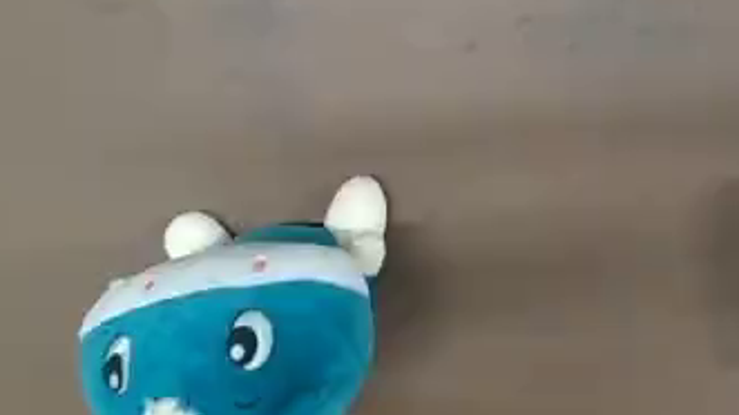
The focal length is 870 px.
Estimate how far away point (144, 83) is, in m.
0.512
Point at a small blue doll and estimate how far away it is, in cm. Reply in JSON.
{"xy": [226, 358], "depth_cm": 36.4}
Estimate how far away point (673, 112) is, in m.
0.522
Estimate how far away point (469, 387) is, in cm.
56.2
